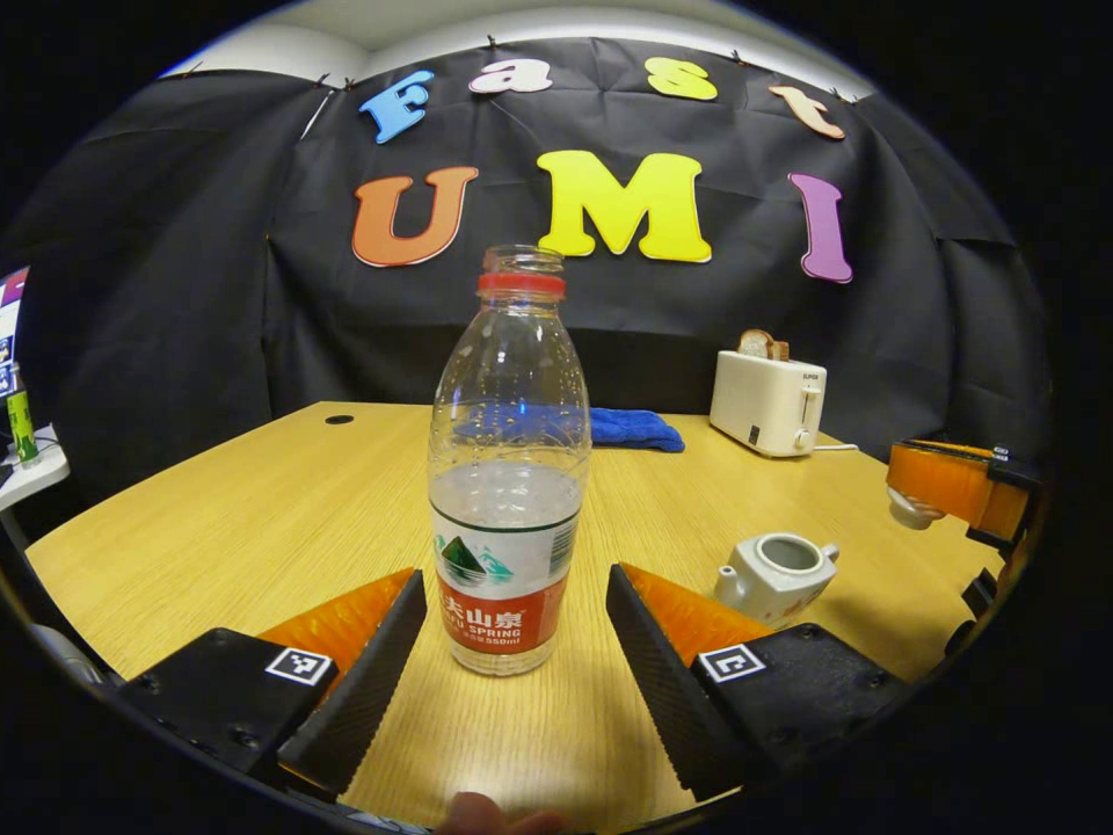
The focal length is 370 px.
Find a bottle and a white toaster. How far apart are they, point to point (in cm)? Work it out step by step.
Bottle: at (510, 409), depth ≈ 10.9 cm
White toaster: at (769, 390), depth ≈ 42.8 cm
Offset in the image plane ≈ 34.8 cm
Depth offset = 42.8 − 10.9 = 31.9 cm
Straight-line distance = √(offset in the image plane² + depth offset²) = √(34.8² + 31.9²) = 47.2 cm
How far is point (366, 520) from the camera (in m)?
0.30
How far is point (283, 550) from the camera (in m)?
0.24
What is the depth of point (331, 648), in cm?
7.9
